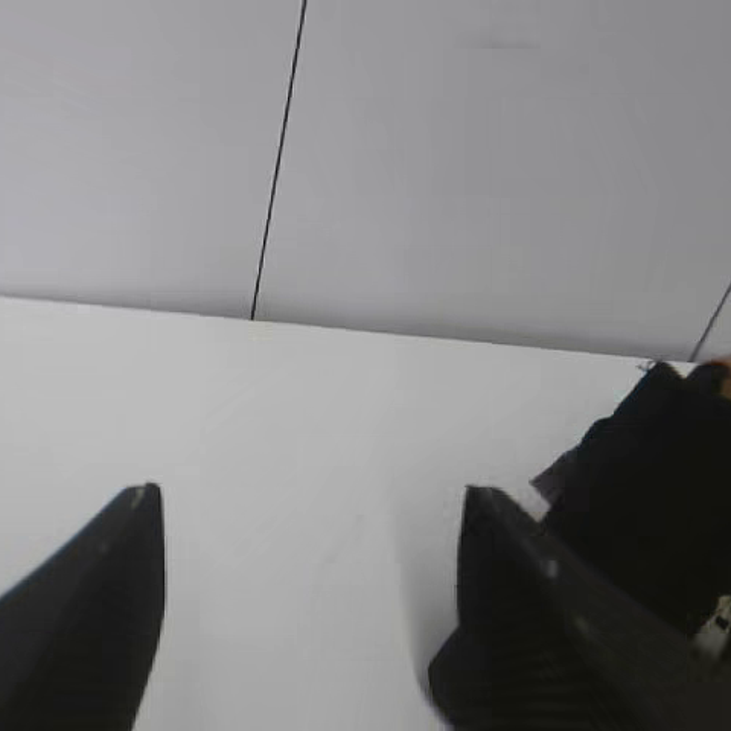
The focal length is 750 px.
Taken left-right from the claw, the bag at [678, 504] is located 12 cm right.
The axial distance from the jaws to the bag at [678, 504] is 11 cm.
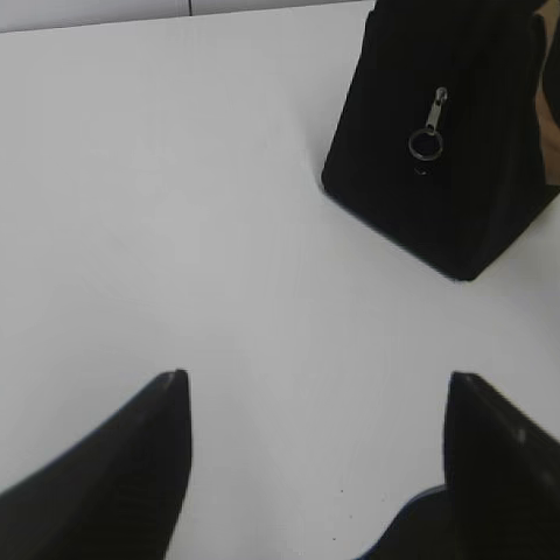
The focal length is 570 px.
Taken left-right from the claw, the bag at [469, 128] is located 10 cm right.
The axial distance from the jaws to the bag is 29 cm.
